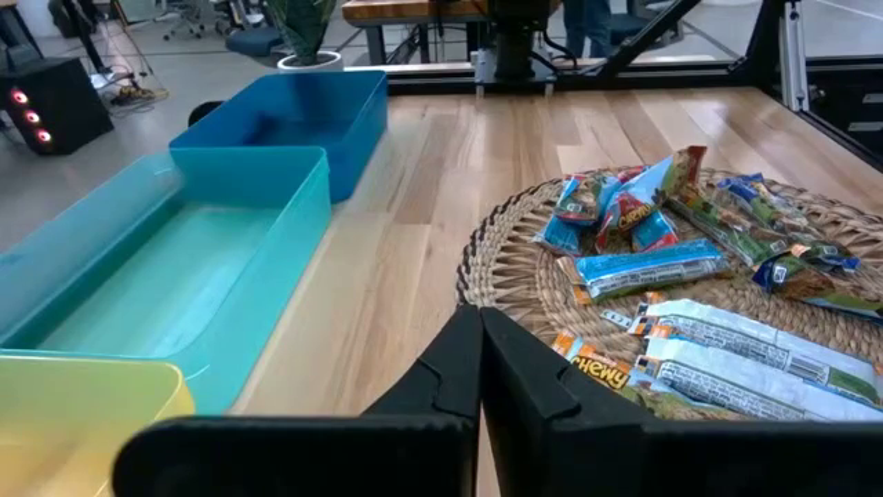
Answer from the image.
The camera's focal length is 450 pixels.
Determine the lateral and vertical displacement of the end effector required to align it with the yellow bin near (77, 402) in the tool frame. Reply in plain English. -> The offset is 21.3 centimeters to the left and 10.5 centimeters down.
depth of the yellow bin
Reply in plain English. -> Somewhere near 24.3 centimeters.
